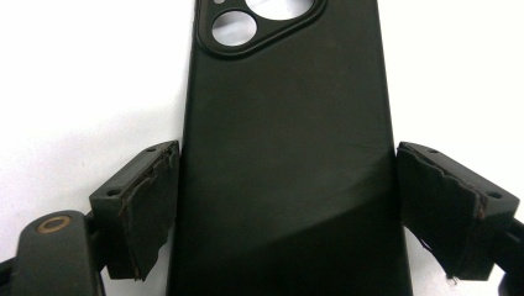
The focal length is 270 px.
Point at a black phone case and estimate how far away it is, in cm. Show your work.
Location: (289, 231)
Endpoints: (183, 147), (393, 147)
Apparent span = 393 − 183 = 210 px
True span ≈ 7.6 cm
Depth = focal length × true span / apparent span = 270 × 7.6 / 210 = 9.8 cm
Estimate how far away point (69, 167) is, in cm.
11.6
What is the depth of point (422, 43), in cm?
13.2
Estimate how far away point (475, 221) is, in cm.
6.3
